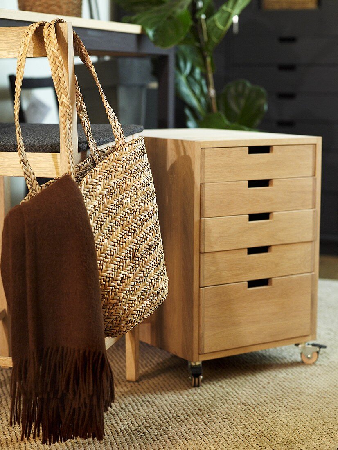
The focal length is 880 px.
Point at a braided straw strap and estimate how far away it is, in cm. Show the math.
Location: (61, 100)
Endpoints: (38, 22), (39, 190)
Apparent size = sqrt((39 - 38)**2 + (190 - 22)**2) = 168 px
Physical size ~ 36.2 cm
Distance = focal length * physical size / apparent size = 880 * 36.2 / 168 = 189.6 cm
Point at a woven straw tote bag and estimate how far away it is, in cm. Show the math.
Location: (107, 199)
Endpoints: (43, 23), (149, 314)
Apparent size = sqrt((149 - 43)**2 + (314 - 23)**2) = 310 px
Physical size ~ 68.2 cm
Distance = focal length * physical size / apparent size = 880 * 68.2 / 310 = 193.6 cm
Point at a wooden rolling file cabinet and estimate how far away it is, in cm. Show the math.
Location: (235, 242)
Endpoints: (235, 354), (237, 132)
Apparent size = sqrt((237 - 235)**2 + (354 - 132)**2) = 222 px
Physical size ~ 59.5 cm
Distance = focal length * physical size / apparent size = 880 * 59.5 / 222 = 235.9 cm
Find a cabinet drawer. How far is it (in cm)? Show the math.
Location: (257, 230)
Endpoints: (201, 236), (314, 224)
Apparent size = sqrt((314 - 201)**2 + (236 - 224)**2) = 114 px
Physical size ~ 30.6 cm
Distance = focal length * physical size / apparent size = 880 * 30.6 / 114 = 236.2 cm
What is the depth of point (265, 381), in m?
2.378
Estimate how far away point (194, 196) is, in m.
2.263
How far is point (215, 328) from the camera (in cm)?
233.5
